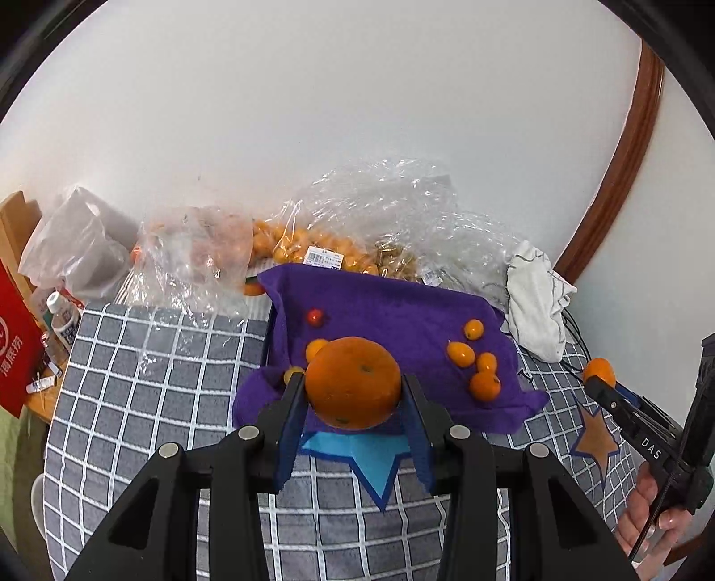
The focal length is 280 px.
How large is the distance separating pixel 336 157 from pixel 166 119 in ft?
1.024

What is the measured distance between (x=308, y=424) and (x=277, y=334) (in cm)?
10.5

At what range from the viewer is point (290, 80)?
29.6cm

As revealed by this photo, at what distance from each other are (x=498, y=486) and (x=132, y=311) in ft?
1.288

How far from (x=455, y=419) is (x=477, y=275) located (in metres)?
0.322

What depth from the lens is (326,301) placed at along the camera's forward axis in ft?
1.239

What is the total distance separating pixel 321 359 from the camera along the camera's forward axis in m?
0.110

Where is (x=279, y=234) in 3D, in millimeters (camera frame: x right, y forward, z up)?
(-118, 415, 120)

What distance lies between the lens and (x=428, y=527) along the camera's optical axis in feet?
0.675

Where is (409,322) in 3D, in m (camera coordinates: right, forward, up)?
(0.082, 0.392, -0.018)

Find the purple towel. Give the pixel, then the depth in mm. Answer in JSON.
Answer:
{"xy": [393, 313], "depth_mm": 397}

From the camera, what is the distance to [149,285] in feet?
0.921

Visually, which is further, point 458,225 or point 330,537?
point 458,225

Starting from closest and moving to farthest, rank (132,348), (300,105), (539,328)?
(132,348) < (300,105) < (539,328)

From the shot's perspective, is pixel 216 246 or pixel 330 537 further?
pixel 216 246

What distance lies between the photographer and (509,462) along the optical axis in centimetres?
6.4

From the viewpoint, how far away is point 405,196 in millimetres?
433

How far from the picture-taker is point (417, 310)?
1.347 ft
